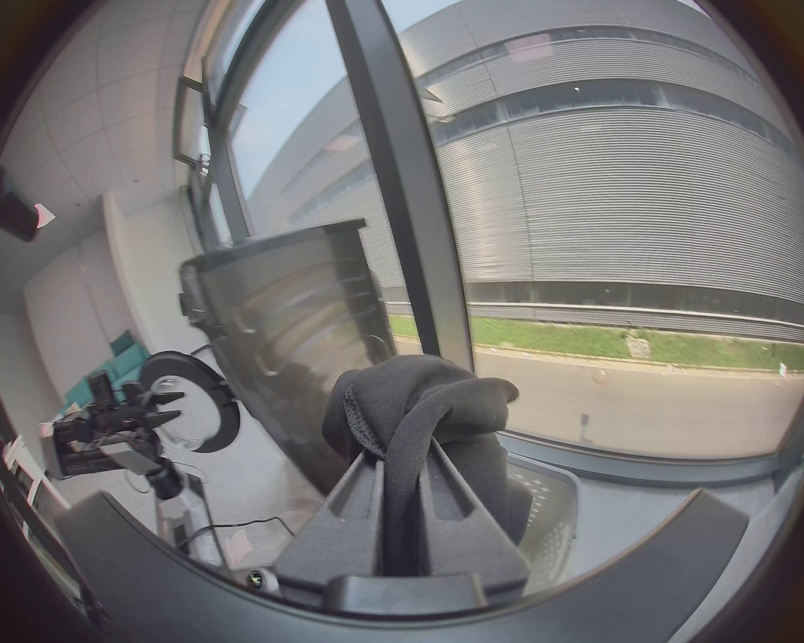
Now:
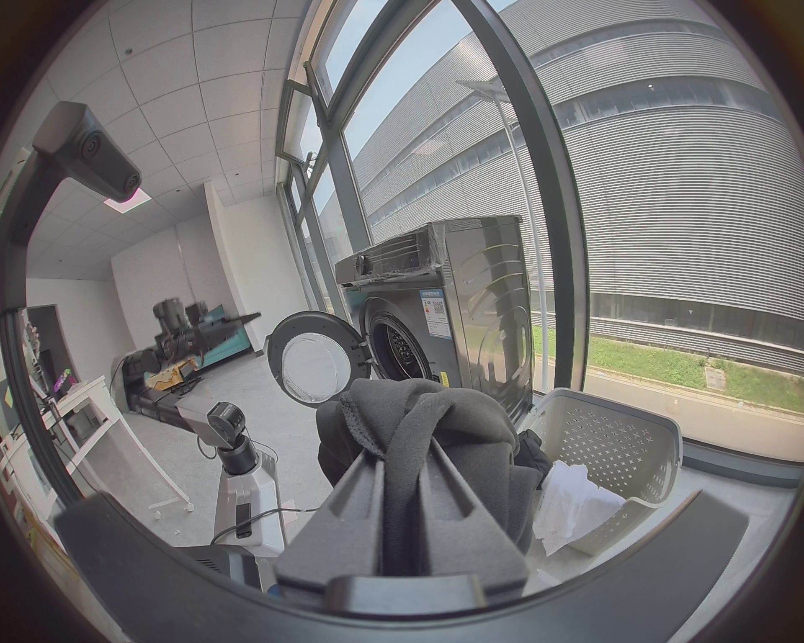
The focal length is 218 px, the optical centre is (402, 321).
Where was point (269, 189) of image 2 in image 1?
[171, 194]
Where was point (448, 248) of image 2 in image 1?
[297, 256]
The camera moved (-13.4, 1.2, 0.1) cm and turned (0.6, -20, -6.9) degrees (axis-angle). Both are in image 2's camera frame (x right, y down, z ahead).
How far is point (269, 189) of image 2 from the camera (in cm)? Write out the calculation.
Same point in image 1: (171, 194)
Lens distortion: too large to triangulate
Depth by eye ≈ 354.1 cm
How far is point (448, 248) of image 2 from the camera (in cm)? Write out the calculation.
Same point in image 1: (297, 256)
Lens distortion: too large to triangulate
Depth by eye ≈ 42.0 cm
